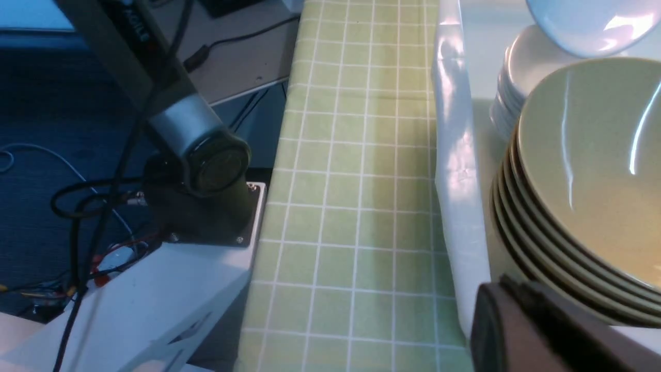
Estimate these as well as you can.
From this vantage point, how far off is the spot at pixel (113, 40)? Roughly is fine. roughly 31cm
From this vantage point, how far off is the spot at pixel (14, 338)? Roughly is fine. roughly 56cm
From this vantage point, how far off is the spot at pixel (389, 261)? Roughly is fine. roughly 47cm
